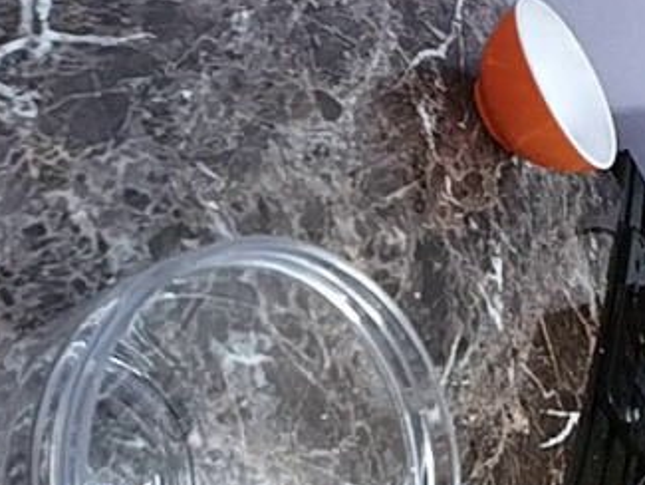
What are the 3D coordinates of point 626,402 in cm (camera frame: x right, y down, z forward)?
(20.5, 10.6, 42.0)

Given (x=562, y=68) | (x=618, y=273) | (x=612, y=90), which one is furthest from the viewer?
(x=612, y=90)

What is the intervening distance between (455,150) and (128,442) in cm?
25.4

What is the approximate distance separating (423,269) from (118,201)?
0.156 metres

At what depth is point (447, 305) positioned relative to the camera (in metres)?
0.323

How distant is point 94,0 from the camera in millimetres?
231

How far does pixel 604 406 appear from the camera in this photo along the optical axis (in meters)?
0.408

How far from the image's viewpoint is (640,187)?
2.009ft

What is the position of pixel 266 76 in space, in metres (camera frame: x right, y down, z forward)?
(-0.023, -0.070, 0.283)

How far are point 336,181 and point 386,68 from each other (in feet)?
0.304

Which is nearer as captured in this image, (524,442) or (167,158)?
(167,158)

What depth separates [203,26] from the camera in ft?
0.874

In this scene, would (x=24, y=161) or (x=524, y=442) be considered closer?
(x=24, y=161)

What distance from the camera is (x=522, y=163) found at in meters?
0.433

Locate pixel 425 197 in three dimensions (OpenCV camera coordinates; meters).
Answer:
(0.052, -0.022, 0.338)

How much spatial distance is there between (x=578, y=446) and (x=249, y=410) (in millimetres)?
245

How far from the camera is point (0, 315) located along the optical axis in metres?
0.174

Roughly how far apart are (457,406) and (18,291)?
7.98 inches

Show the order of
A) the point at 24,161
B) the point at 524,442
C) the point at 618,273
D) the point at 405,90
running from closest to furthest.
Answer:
the point at 24,161 < the point at 524,442 < the point at 405,90 < the point at 618,273

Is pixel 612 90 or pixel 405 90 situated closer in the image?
pixel 405 90

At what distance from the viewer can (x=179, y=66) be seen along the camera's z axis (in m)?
0.251

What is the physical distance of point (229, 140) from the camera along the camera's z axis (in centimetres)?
25.7

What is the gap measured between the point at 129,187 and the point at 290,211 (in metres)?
0.071
